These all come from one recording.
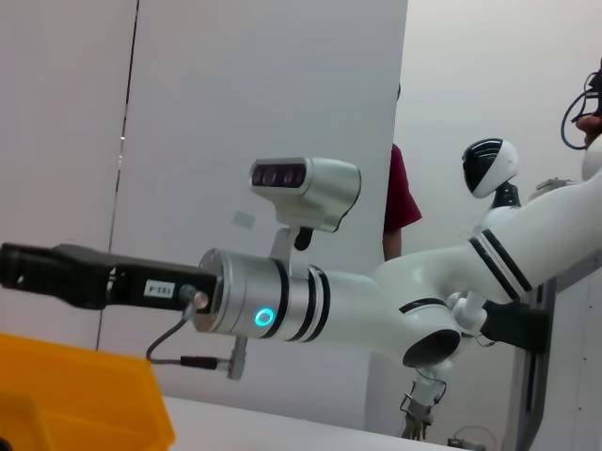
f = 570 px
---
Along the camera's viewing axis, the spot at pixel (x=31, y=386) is 521 mm out.
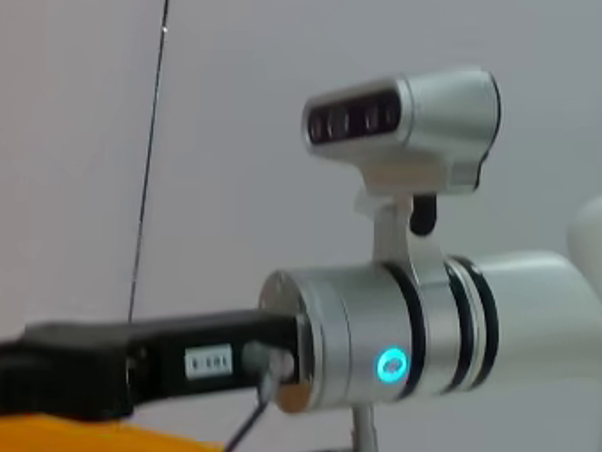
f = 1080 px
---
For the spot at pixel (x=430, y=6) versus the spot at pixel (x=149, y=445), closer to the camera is the spot at pixel (x=149, y=445).
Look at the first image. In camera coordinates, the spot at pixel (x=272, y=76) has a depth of 852 mm.
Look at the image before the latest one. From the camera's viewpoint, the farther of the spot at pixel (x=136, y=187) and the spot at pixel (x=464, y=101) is the spot at pixel (x=464, y=101).
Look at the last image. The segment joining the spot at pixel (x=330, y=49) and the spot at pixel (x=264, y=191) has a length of 128 mm.
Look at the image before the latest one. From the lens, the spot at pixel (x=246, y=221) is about 840 mm away.
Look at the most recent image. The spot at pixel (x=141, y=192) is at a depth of 921 mm.
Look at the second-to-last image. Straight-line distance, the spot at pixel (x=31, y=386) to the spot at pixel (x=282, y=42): 577 mm.
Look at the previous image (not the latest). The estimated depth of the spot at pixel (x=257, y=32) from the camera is 857 mm.
